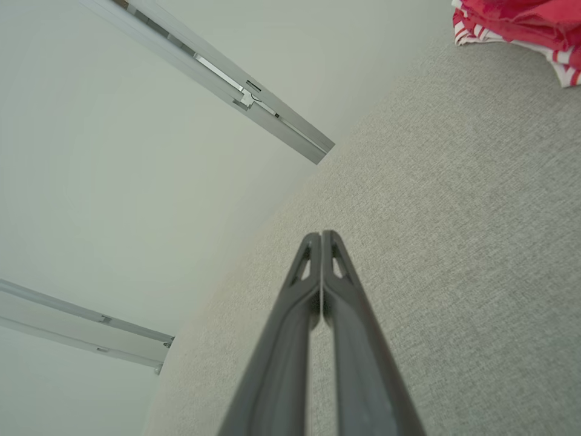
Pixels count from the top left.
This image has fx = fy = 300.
Operator: Depth estimate for the garment at pixel column 559, row 24, please. I need it in m.
Robot: The garment at pixel column 559, row 24 sits about 0.135 metres away.
Operator: Could you estimate how far pixel column 407, row 232 is from the camera in m?
Robot: The camera is 0.215 metres from pixel column 407, row 232.
Operator: So how far away from us is pixel column 465, row 389 in this picture in m?
Robot: Its depth is about 0.141 metres.
